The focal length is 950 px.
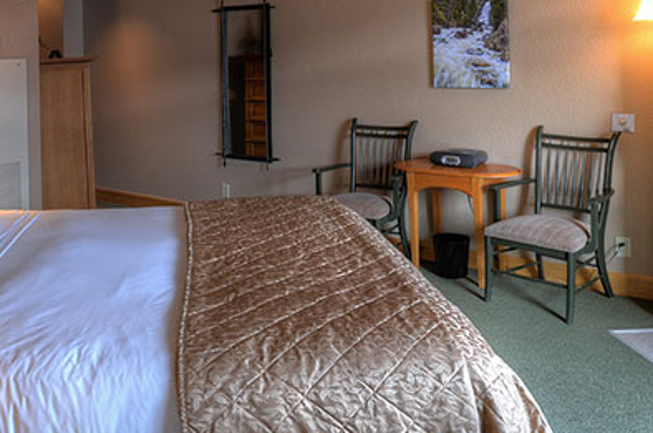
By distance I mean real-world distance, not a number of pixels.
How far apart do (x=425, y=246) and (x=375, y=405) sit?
14.3ft

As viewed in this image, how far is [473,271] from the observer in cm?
607

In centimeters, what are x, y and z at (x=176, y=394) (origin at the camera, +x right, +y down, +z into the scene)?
(-33, 39, 203)

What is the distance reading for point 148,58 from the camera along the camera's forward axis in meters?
7.88

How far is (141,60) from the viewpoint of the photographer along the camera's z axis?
7.94m

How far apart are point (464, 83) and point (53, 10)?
4153 mm

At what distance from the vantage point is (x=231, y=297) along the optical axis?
2.58 m

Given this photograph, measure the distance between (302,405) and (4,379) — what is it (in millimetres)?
658

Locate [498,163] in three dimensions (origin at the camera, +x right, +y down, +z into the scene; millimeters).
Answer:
(1038, -318, 5954)

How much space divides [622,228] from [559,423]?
228 cm

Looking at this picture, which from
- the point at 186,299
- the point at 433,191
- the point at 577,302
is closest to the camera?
the point at 186,299

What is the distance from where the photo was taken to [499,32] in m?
5.86

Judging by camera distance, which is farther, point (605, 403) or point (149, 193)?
point (149, 193)

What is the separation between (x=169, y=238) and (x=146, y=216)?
548 millimetres

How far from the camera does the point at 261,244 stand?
10.9 ft

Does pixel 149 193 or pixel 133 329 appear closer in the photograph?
pixel 133 329

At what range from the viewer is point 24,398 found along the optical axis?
199 centimetres

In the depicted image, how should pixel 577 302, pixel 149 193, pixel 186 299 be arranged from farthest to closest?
pixel 149 193, pixel 577 302, pixel 186 299

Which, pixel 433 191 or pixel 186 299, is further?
pixel 433 191

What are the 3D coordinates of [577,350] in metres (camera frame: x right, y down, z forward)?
(1.15, 0.62, 4.46)

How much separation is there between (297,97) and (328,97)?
288 millimetres

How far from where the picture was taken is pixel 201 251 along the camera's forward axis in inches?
127

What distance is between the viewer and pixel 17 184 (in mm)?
5822
